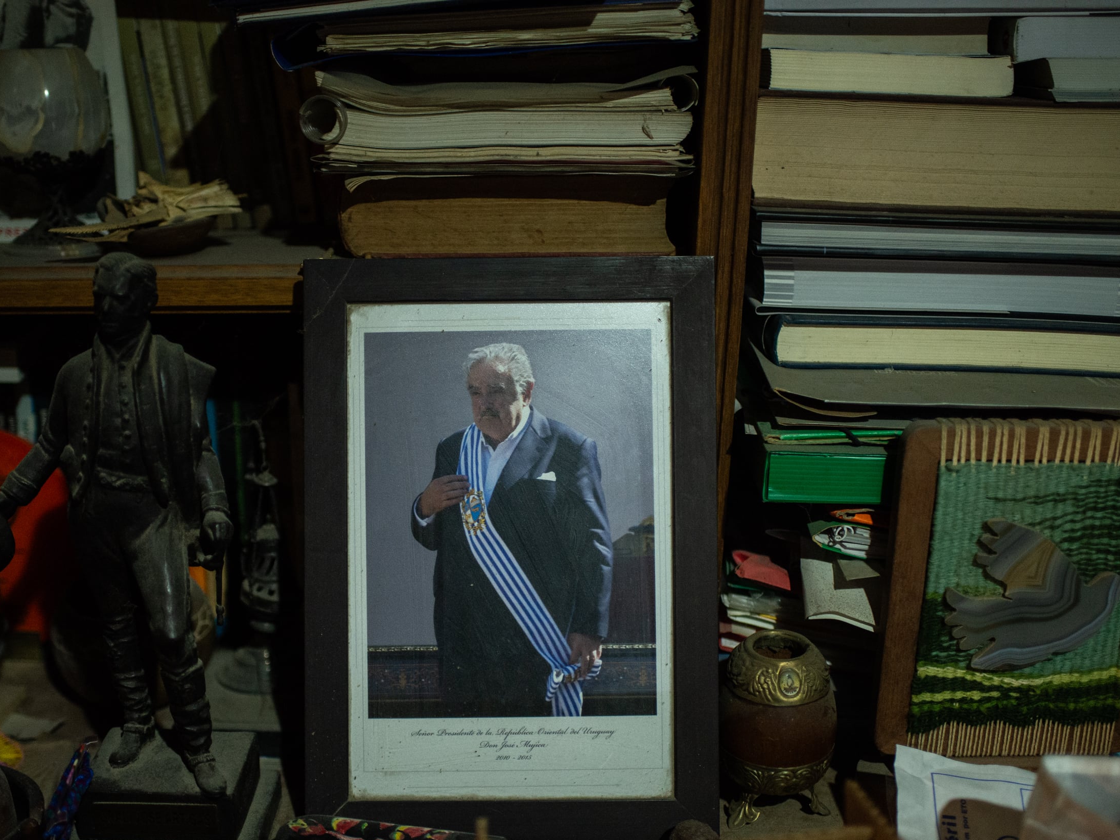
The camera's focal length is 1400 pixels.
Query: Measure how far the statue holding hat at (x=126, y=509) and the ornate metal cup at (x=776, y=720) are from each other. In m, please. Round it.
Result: 0.41 m
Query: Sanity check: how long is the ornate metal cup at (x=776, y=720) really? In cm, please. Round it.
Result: 11 cm
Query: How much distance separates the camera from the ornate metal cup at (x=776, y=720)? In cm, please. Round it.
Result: 85 cm
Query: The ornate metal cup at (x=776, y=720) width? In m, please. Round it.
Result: 0.07 m
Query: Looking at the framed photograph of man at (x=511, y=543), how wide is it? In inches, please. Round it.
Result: 10 in
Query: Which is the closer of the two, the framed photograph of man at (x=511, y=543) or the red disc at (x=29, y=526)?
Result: the framed photograph of man
